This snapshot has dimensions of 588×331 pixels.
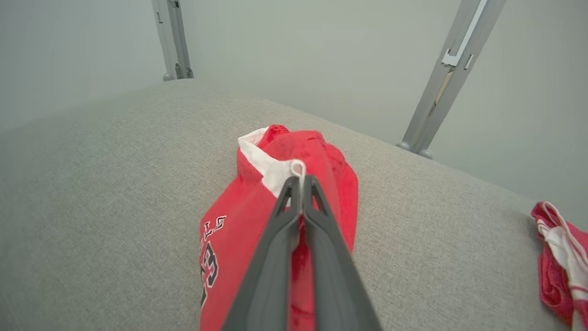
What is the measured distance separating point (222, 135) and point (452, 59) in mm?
559

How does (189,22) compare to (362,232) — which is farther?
(189,22)

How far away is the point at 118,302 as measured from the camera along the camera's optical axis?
18.4 centimetres

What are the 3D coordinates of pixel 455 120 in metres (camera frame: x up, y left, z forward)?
(0.116, -0.424, 0.587)

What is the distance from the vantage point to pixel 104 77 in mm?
741

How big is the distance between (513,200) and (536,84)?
33.2cm

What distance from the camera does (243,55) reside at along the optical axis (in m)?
0.85

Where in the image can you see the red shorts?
(239,220)

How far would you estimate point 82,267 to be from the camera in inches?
7.99

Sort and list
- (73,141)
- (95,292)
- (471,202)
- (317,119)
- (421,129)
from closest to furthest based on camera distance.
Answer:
(95,292) → (471,202) → (73,141) → (317,119) → (421,129)

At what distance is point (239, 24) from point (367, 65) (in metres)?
0.48

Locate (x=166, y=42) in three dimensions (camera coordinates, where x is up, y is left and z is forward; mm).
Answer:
(481, 503, 879)

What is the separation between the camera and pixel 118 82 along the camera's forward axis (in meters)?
0.78

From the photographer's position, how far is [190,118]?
403mm

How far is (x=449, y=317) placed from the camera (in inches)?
7.34

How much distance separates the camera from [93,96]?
734mm

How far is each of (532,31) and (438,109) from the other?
23.1 centimetres

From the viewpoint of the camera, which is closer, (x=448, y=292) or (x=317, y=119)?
(x=448, y=292)
